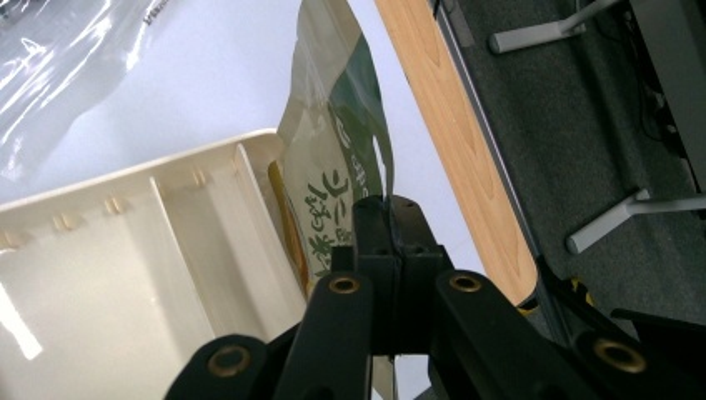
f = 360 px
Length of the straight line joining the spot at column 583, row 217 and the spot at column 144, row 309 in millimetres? Approx. 1556 mm
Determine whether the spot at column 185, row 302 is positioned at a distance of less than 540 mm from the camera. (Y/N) Y
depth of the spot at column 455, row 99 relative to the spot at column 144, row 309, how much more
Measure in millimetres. Approx. 139 mm
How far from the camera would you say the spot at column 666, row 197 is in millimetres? Approx. 1605 mm
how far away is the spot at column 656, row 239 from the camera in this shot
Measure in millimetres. Approx. 1551 mm
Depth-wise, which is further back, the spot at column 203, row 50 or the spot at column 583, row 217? The spot at column 583, row 217
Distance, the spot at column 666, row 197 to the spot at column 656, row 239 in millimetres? Approx. 209 mm
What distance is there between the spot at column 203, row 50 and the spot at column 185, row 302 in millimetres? Approx. 173 mm
